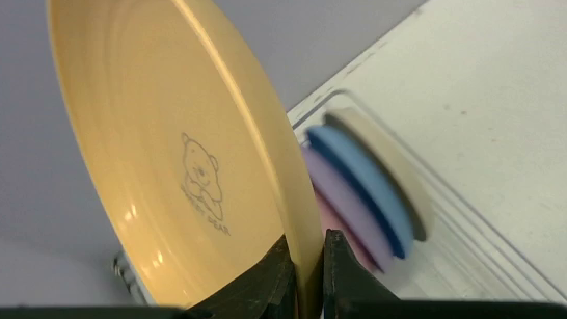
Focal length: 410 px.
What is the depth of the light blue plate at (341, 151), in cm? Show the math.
True size: about 16.0 cm
Edge pixels: (321, 125), (412, 244)
Apparent size = sqrt((412 - 321)^2 + (244 - 125)^2) = 150 px
Depth = focal length * true size / apparent size = 410 * 16.0 / 150 = 43.7 cm
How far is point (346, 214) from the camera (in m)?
0.396
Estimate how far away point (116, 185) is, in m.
0.236
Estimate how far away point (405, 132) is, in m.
0.621
